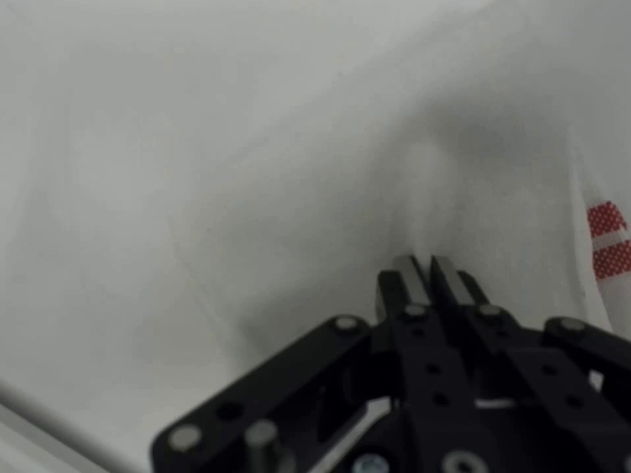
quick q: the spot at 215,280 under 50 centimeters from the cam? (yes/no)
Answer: Yes.
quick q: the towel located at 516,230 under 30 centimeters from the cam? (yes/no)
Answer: Yes.
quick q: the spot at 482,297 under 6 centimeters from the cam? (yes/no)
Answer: No.
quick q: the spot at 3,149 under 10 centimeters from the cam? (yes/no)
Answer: No.
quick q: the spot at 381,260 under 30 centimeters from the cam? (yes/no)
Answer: Yes.
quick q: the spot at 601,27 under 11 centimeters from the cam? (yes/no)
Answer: No.
